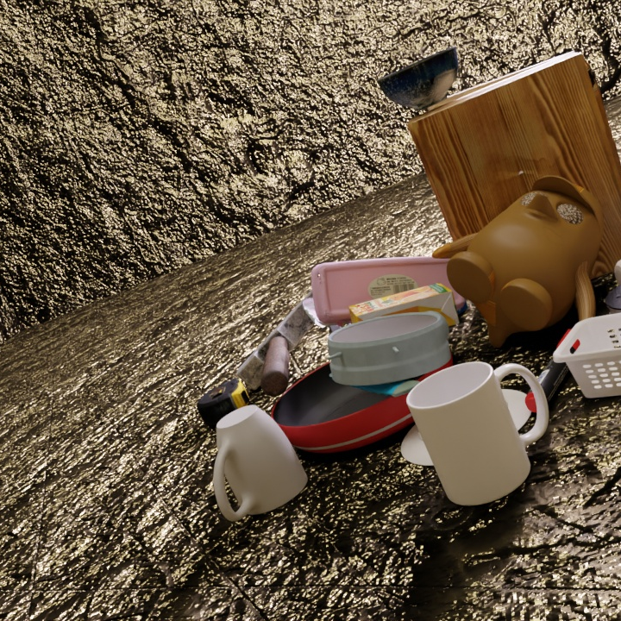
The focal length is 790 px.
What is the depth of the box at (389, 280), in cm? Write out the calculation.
Opposite edges: (312, 295), (450, 284)
True span parallel to the image plane ~ 17.8 cm
Apparent span = sqrt((450 - 312)**2 + (295 - 284)**2) = 138 px
Distance = focal length * true span / apparent span = 790 * 17.8 / 138 = 101.9 cm
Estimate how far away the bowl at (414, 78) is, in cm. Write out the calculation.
Opposite edges: (380, 87), (457, 53)
True span parallel to the image plane ~ 11.4 cm
Apparent span = sqrt((457 - 380)**2 + (87 - 53)**2) = 84 px
Distance = focal length * true span / apparent span = 790 * 11.4 / 84 = 107.2 cm
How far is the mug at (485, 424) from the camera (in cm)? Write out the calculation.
Opposite edges: (455, 364), (510, 493)
True span parallel to the image plane ~ 11.4 cm
Apparent span = sqrt((510 - 455)**2 + (493 - 364)**2) = 140 px
Distance = focal length * true span / apparent span = 790 * 11.4 / 140 = 64.3 cm
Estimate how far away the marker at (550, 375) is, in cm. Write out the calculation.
Opposite edges: (571, 329), (525, 403)
True span parallel to the image plane ~ 8.6 cm
Apparent span = sqrt((571 - 525)**2 + (403 - 329)**2) = 87 px
Distance = focal length * true span / apparent span = 790 * 8.6 / 87 = 78.1 cm
